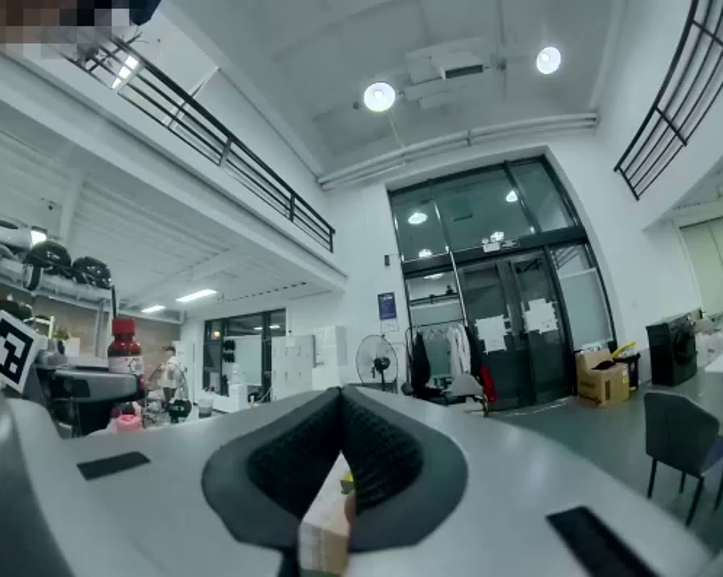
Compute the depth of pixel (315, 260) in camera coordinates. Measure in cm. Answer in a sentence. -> Measured from the camera, pixel (315, 260) is 332.8 cm away.
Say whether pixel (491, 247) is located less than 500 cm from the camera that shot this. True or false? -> True
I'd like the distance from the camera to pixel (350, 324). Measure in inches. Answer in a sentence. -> From the lens, pixel (350, 324) is about 160.6 in away.
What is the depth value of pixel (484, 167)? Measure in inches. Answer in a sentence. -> The range from the camera to pixel (484, 167) is 165.9 in.
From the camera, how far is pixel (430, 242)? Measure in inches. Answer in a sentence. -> Looking through the camera, pixel (430, 242) is about 170.2 in away.
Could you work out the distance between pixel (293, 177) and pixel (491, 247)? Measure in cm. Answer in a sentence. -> The Euclidean distance from pixel (293, 177) to pixel (491, 247) measures 395.1 cm.
